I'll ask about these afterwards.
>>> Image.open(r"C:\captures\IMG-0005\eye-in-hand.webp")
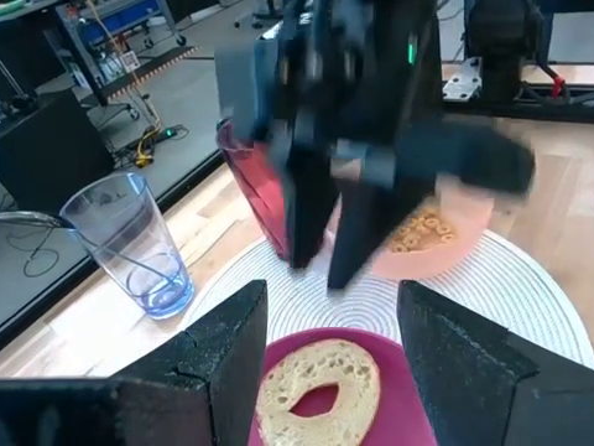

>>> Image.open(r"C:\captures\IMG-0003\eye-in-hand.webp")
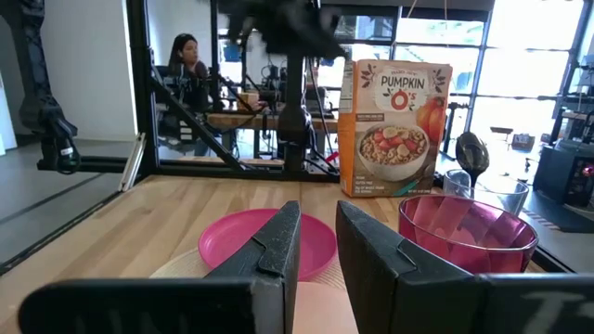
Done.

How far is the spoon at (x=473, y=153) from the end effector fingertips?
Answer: About 35.5 centimeters.
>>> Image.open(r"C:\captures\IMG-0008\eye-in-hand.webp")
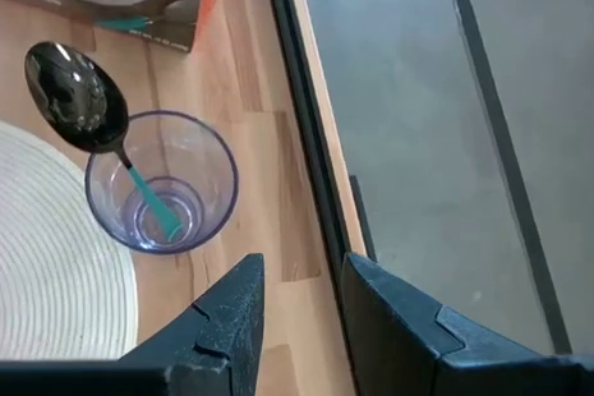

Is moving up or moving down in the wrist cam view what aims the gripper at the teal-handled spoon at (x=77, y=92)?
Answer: Up.
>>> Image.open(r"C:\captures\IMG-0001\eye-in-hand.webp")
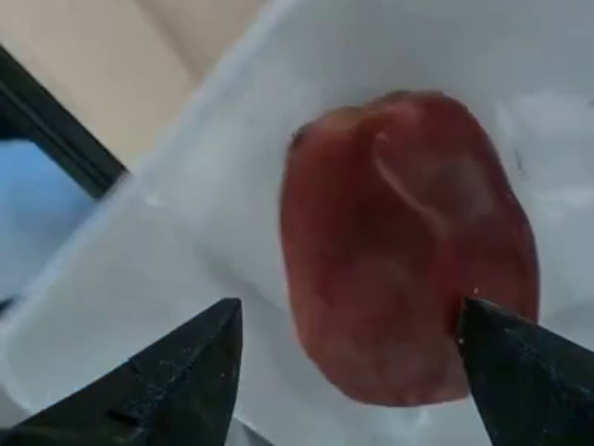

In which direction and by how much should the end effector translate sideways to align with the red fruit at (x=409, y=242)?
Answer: Right 1.2 centimeters.
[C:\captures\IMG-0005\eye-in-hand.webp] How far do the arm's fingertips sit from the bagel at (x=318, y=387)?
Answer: About 23.7 centimeters.
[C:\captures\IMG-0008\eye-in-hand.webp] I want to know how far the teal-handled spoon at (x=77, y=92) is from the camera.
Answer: About 21.2 centimeters.
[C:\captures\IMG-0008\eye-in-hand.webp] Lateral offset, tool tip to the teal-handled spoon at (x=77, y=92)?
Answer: Left 11.2 centimeters.
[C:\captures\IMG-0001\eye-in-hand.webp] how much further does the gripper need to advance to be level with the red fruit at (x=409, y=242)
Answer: About 1.5 centimeters.
